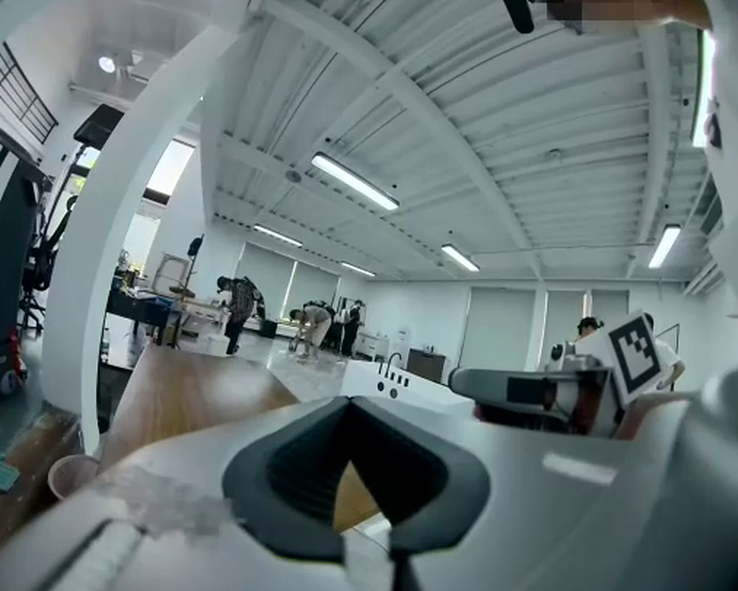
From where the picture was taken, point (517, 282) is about 4.3m away.
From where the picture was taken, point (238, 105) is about 1.6m away.
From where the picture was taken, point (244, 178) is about 3.0m away.
